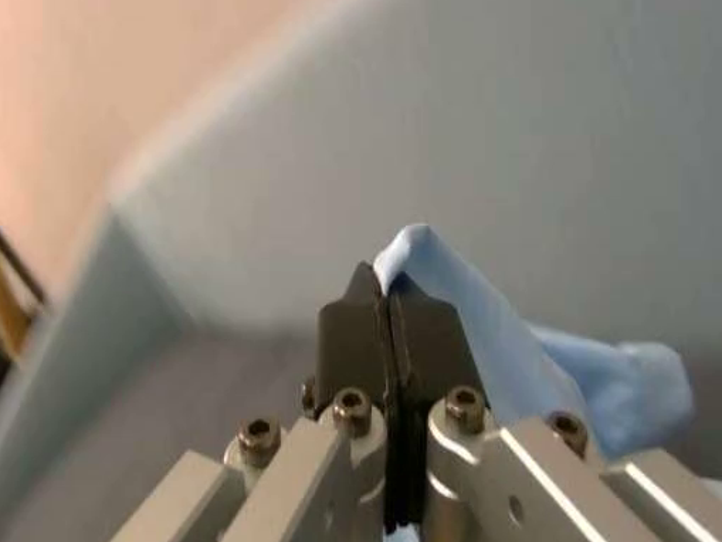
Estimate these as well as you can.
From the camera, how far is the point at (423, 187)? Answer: The point at (423, 187) sits about 56.0 centimetres away.
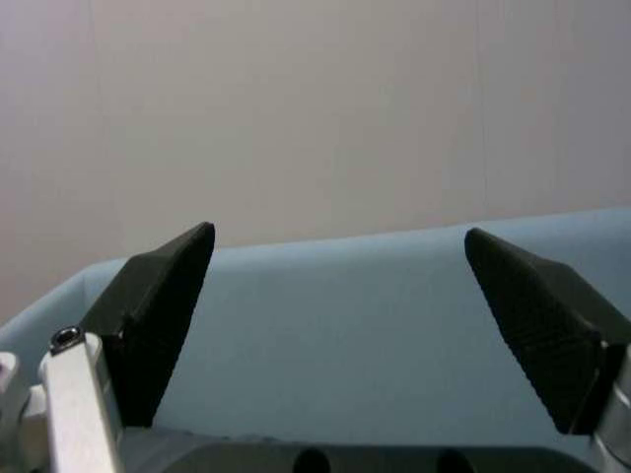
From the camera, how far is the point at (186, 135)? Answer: The point at (186, 135) sits about 58.7 centimetres away.
